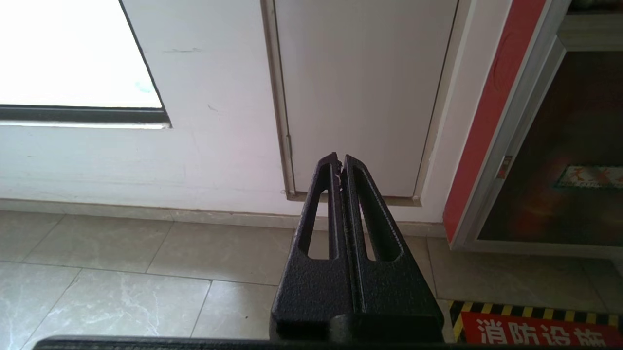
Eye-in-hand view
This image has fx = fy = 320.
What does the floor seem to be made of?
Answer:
The floor seems to be made of stone or ceramic tiles.
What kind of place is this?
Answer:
It is an indoor space with a white wall and a closed door.
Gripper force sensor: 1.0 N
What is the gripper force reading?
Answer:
1.0 N
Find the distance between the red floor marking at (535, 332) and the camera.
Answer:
1.09 m
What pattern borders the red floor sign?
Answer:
It has a border of yellow and black diagonal stripes.
